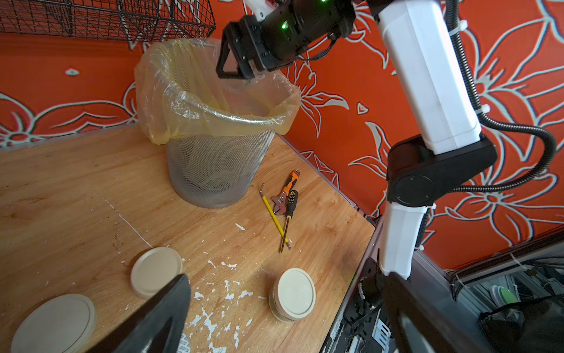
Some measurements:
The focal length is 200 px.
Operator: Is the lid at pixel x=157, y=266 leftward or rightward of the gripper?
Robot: left
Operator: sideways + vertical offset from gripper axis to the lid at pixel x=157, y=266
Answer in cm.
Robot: left: 23.9 cm / down: 22.8 cm
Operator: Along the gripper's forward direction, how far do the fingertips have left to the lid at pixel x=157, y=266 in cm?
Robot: 19.2 cm
